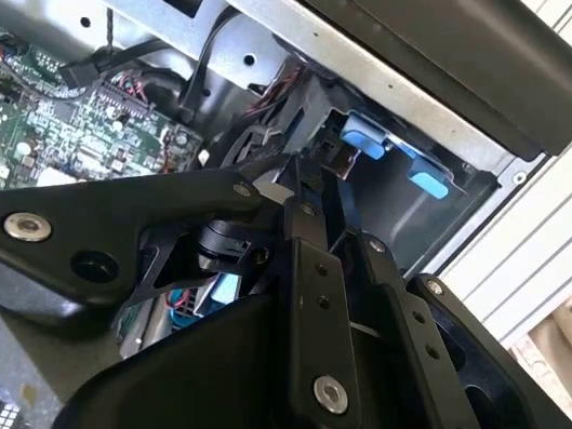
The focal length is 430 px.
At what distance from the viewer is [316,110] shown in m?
0.162

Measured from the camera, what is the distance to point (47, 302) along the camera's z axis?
2.51 inches

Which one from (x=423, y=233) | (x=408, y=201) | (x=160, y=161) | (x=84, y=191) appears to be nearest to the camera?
(x=84, y=191)

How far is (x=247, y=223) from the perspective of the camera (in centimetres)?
11.1

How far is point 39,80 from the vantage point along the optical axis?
267 millimetres

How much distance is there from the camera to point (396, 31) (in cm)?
12.1

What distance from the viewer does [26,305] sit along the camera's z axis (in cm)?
6.4

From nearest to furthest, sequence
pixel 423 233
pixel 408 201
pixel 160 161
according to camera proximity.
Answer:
pixel 423 233, pixel 408 201, pixel 160 161

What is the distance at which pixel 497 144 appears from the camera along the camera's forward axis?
5.63 inches

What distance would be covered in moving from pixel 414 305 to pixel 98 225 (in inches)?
2.64

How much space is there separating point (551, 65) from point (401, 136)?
0.170 feet

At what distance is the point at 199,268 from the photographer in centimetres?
10.5

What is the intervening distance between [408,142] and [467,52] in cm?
3.9

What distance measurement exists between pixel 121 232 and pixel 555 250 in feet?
1.387

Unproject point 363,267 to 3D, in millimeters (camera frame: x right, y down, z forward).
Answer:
(21, 14, 112)

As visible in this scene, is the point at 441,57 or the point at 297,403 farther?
the point at 441,57

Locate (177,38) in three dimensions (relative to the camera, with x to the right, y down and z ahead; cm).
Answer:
(-4.7, -7.7, 18.6)

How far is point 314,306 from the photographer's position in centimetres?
8.0

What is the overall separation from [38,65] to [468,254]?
366 millimetres

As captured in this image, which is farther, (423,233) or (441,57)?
(423,233)

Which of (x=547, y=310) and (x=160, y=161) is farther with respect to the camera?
(x=547, y=310)

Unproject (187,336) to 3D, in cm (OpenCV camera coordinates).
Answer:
(-1.6, 2.0, 7.1)

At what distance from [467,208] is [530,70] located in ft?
0.185
